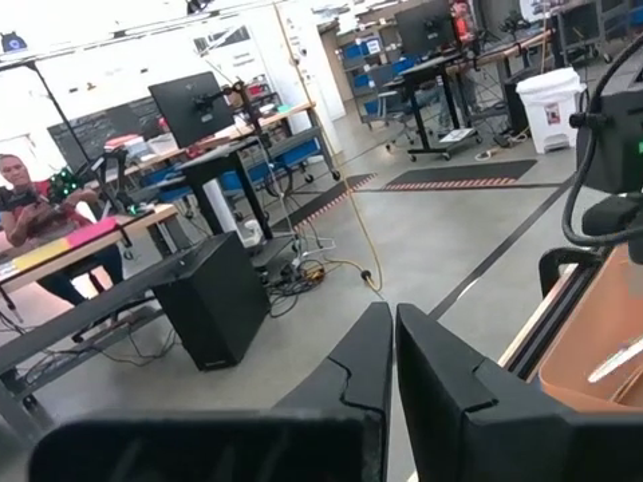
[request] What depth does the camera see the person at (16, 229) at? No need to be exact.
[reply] 2.64 meters
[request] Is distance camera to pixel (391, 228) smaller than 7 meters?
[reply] yes
